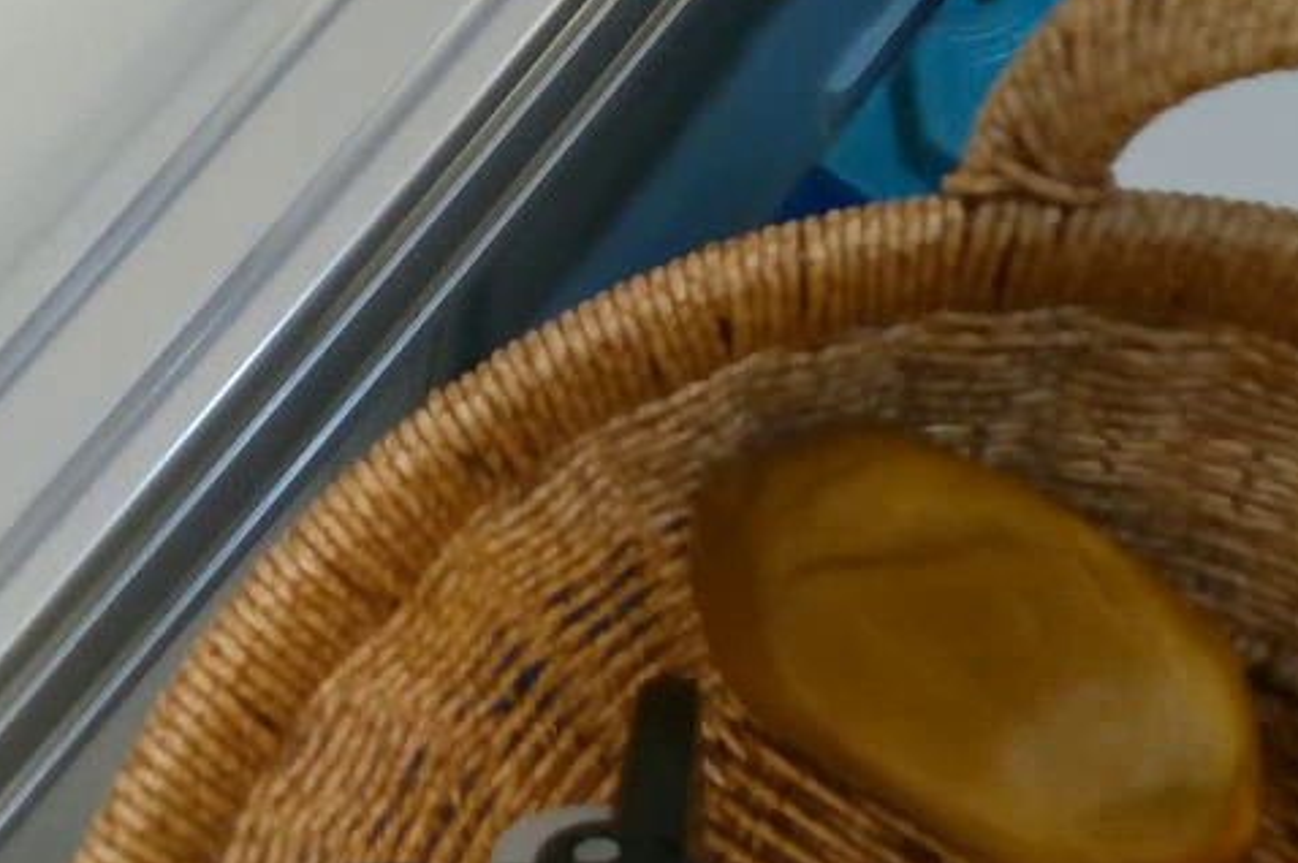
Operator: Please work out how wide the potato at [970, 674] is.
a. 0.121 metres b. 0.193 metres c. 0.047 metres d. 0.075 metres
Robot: c. 0.047 metres
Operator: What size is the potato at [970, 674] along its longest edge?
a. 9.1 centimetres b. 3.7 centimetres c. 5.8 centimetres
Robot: a. 9.1 centimetres
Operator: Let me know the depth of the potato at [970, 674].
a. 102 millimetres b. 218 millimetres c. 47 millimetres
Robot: b. 218 millimetres
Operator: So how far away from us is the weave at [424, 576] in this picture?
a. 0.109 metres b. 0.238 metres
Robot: b. 0.238 metres
